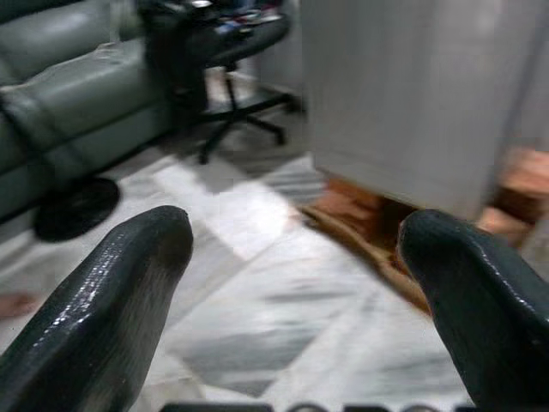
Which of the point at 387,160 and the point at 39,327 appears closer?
the point at 39,327

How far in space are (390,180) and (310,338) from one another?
1.407 feet

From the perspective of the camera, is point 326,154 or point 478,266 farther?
point 326,154

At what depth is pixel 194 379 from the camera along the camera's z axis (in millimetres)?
820

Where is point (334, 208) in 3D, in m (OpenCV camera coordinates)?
(0.182, 0.005, 1.060)

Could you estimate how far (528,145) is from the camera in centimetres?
82.6

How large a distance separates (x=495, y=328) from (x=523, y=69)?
626mm

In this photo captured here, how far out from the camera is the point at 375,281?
0.92 meters

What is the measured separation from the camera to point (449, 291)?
3.16 inches

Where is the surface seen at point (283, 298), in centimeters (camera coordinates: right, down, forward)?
(2.3, 24.3, 93.0)

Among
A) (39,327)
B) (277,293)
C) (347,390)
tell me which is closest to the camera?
(39,327)

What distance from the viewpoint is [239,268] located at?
1027mm

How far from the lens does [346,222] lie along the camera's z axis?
1.01 meters

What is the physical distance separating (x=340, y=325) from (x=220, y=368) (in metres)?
0.30

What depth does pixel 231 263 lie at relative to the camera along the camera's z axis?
1046 mm

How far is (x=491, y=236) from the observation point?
0.251 feet

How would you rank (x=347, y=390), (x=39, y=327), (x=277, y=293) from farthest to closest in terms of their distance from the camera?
(x=277, y=293), (x=347, y=390), (x=39, y=327)

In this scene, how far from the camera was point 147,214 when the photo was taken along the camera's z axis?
0.09m

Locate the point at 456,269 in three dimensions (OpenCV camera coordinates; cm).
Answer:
(4.0, 1.4, 7.7)

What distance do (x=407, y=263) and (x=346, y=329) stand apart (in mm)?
812

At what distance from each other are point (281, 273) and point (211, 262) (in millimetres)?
225

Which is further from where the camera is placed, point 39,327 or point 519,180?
point 519,180

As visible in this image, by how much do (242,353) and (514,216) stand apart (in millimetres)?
756
